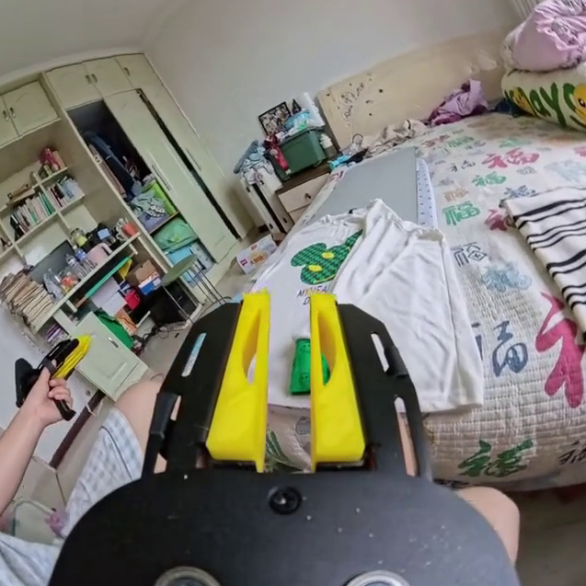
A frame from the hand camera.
Is the spot at pixel (211, 150) or the spot at pixel (258, 103) the nearer one?
The spot at pixel (258, 103).
distance camera the spot at pixel (84, 313)
1.93 m.
The spot at pixel (312, 131) — depth?
2.23 m.
Tell me the distance from the camera to the spot at pixel (158, 158).
2.49 m.
Please estimate how far the spot at pixel (158, 158) lies from the spot at pixel (278, 313).
2.79 m.
Say the depth of the spot at pixel (278, 313).
0.69 m.
What distance is the spot at pixel (160, 139) from the camera at?
2.52 m.
